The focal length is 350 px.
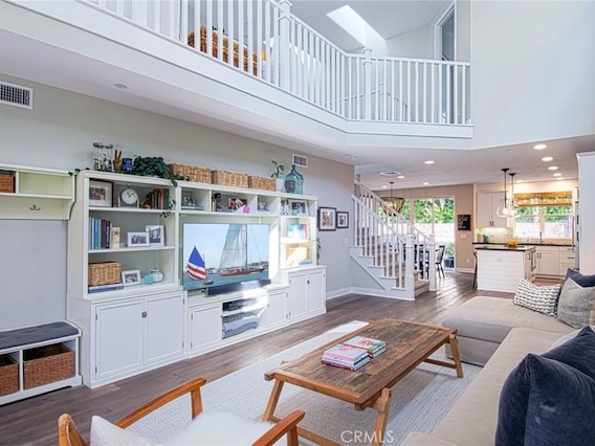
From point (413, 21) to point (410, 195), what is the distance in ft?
19.7

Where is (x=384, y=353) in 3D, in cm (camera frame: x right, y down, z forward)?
(65, 97, 261)

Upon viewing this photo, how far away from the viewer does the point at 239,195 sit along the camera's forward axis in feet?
16.0

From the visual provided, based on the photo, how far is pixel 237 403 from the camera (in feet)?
9.22

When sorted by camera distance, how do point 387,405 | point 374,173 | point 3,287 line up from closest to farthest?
1. point 387,405
2. point 3,287
3. point 374,173

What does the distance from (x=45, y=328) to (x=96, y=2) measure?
2.76 meters

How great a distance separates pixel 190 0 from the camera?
531cm

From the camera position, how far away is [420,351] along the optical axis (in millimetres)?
2652

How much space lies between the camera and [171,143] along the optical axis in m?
4.35

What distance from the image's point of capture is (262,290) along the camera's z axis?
467cm

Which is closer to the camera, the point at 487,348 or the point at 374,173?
the point at 487,348

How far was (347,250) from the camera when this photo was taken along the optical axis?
7352 mm

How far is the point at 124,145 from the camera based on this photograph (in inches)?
154

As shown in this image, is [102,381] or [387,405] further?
[102,381]

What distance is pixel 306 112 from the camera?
15.1 feet

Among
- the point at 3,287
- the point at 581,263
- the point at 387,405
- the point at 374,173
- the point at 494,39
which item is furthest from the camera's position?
the point at 374,173

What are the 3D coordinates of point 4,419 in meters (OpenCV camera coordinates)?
(-2.13, 1.43, 2.63)

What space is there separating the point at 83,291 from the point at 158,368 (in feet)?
3.40

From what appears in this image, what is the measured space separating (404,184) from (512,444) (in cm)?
1038

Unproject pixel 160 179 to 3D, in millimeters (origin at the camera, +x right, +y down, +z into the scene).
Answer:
(-1433, -456, 3754)

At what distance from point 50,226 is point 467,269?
34.9ft

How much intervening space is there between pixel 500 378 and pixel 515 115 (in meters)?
4.48

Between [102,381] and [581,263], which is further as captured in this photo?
[581,263]
